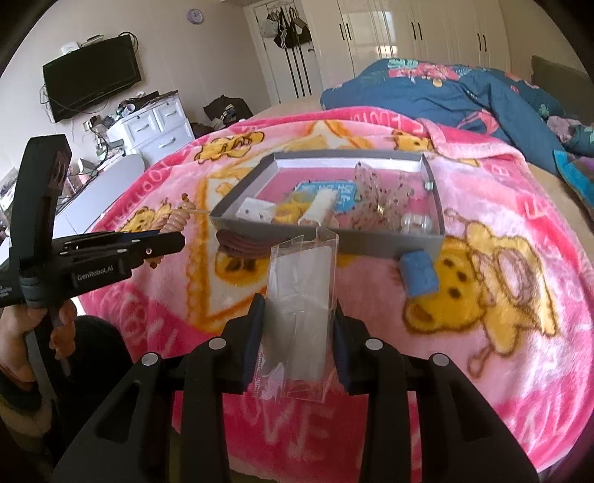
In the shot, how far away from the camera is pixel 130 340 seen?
0.681ft

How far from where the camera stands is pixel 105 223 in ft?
1.443

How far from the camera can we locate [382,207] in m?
0.256

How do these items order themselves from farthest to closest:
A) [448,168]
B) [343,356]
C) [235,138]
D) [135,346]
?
[235,138] → [448,168] → [135,346] → [343,356]

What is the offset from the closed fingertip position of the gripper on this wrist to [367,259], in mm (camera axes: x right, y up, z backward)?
(79, 20, -116)

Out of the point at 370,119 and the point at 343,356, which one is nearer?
the point at 343,356

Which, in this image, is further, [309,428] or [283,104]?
[283,104]

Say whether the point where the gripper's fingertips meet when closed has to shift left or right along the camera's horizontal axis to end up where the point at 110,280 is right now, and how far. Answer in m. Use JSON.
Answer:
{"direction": "left", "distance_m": 0.117}

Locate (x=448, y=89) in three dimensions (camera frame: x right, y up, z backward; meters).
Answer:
(0.410, 0.413, -0.397)

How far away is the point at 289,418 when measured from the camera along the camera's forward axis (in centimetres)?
13.9

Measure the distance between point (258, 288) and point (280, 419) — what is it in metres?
0.139

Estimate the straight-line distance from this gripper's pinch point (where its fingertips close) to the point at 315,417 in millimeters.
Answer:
96

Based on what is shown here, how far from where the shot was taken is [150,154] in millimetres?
1196

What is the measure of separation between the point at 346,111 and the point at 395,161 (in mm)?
306

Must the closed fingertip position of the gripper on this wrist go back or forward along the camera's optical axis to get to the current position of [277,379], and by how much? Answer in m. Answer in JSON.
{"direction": "back", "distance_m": 0.032}

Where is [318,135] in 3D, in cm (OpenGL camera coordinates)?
(6.5, 30.4, -58.5)

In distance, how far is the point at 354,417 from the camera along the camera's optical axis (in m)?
0.129

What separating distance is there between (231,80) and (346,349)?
3.059m

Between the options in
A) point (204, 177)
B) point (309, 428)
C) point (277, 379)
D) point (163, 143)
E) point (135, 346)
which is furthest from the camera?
point (163, 143)

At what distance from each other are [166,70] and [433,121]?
219.7cm

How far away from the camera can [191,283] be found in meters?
0.264

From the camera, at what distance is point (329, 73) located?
2.074 metres

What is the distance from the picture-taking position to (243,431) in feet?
0.442

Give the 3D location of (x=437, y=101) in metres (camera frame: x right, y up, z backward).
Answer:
(0.377, 0.378, -0.429)

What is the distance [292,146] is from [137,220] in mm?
429

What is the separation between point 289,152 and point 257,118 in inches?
32.07
